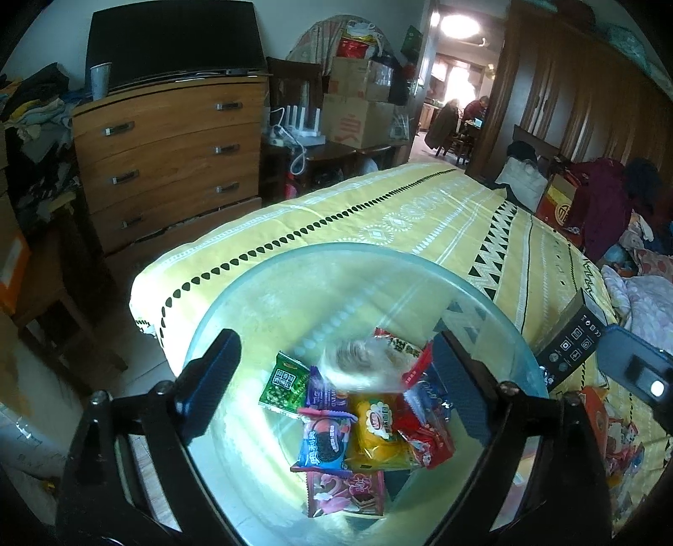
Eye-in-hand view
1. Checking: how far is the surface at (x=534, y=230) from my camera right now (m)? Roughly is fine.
approx. 0.82 meters
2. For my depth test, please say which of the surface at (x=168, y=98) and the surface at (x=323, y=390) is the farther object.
the surface at (x=168, y=98)
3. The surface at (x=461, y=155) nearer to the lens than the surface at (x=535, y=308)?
no
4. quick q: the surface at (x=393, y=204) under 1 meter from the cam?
yes
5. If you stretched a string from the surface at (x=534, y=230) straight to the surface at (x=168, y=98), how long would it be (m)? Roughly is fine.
approx. 1.45 meters
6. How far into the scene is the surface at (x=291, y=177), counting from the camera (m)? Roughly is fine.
approx. 1.29 meters
